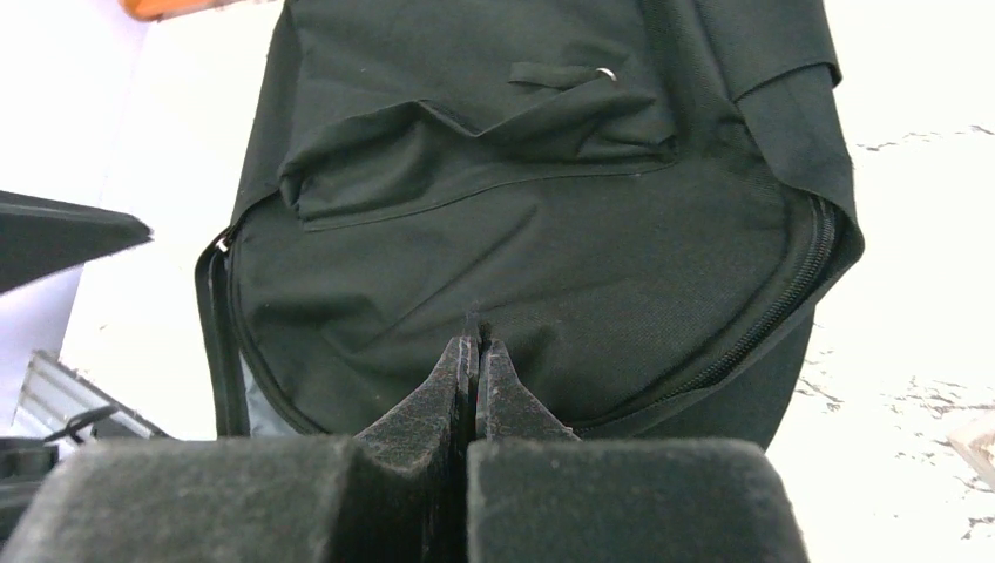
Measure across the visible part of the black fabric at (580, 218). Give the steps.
Real span ≈ 33.6 cm
Edge pixels: (234, 218), (854, 218)
Span in pixels = 854 − 234 = 620 px
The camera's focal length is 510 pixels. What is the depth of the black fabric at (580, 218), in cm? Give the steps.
Depth = focal length × real span ÷ span in pixels = 510 × 33.6 ÷ 620 = 27.6 cm
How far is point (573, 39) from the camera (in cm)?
25.8
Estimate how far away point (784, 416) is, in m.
0.244
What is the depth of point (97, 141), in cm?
62.0
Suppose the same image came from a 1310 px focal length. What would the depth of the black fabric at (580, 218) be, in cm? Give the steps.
Depth = focal length × real span ÷ span in pixels = 1310 × 33.6 ÷ 620 = 71.0 cm
